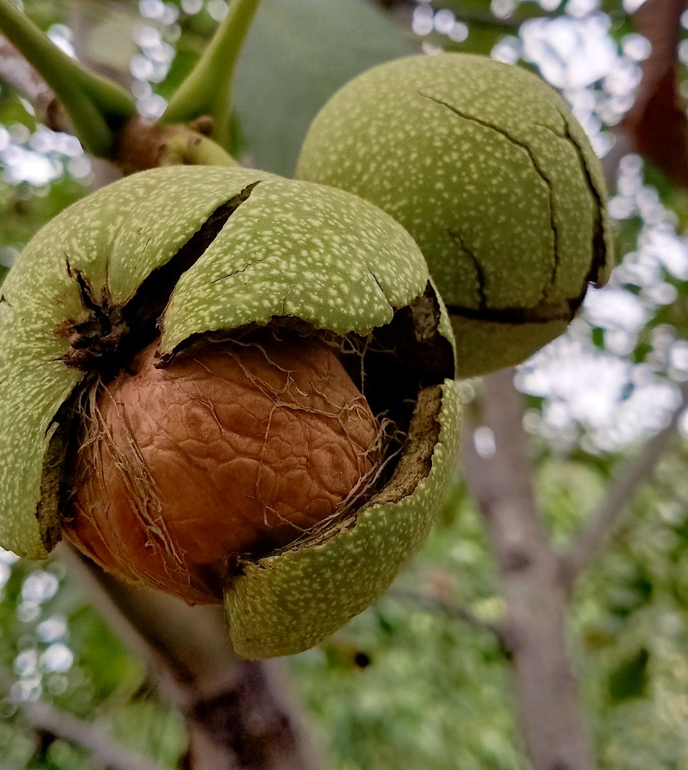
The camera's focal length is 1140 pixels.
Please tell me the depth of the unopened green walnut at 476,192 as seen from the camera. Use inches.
about 5.9 in

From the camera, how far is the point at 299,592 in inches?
about 4.7 in

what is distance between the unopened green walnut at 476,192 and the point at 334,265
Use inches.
about 1.4 in

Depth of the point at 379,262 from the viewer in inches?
about 5.0 in

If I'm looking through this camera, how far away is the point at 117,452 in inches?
about 4.9 in

